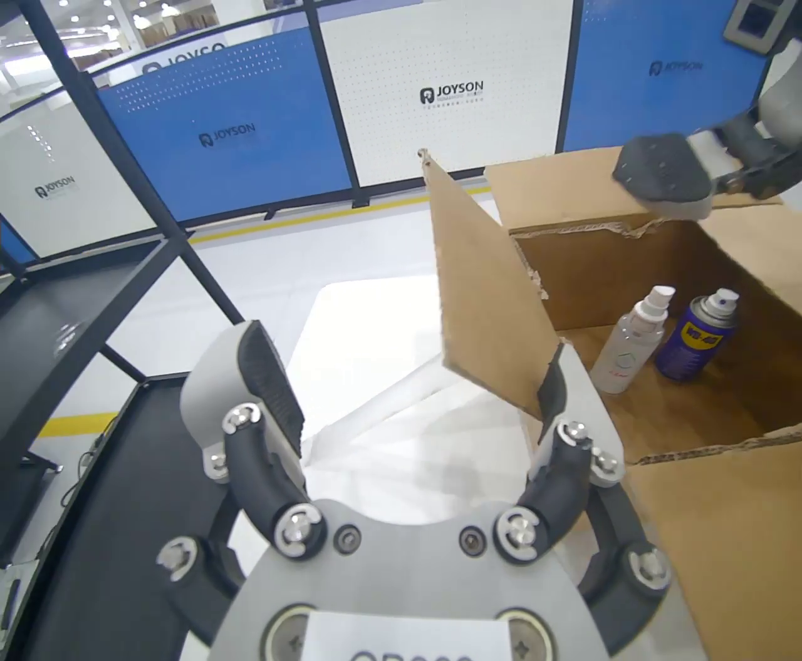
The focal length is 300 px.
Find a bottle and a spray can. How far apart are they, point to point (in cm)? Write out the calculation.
Bottle: pixel (636, 336), depth ≈ 27.0 cm
Spray can: pixel (705, 324), depth ≈ 26.8 cm
Offset in the image plane ≈ 7.3 cm
Depth offset = 27.0 - 26.8 = 0.2 cm
Distance = √(offset in the image plane² + depth offset²) = √(7.3² + 0.2²) = 7.3 cm
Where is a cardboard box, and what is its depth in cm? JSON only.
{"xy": [719, 499], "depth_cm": 12.1}
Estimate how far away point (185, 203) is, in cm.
228.5
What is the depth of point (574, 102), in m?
1.829
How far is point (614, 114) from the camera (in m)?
1.873
